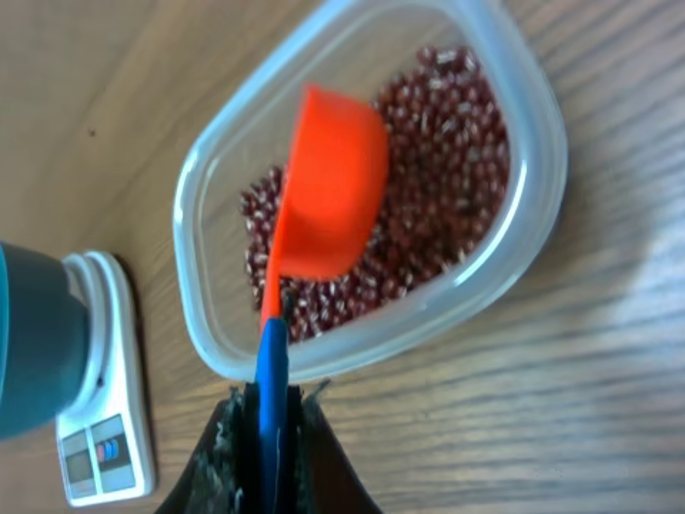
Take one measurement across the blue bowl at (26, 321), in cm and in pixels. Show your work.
Physical size ≈ 14.0 cm
Edge pixels: (17, 433), (33, 251)
Apparent size = √((33 - 17)² + (433 - 251)²) = 183 px
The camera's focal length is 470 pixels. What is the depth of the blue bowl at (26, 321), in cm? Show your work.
Depth = focal length × physical size / apparent size = 470 × 14.0 / 183 = 36.0 cm
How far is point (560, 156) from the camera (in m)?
0.111
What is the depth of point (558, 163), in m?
0.111
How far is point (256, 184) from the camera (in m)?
0.230
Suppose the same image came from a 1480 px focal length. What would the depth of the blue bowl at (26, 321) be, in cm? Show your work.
Depth = focal length × physical size / apparent size = 1480 × 14.0 / 183 = 113.2 cm
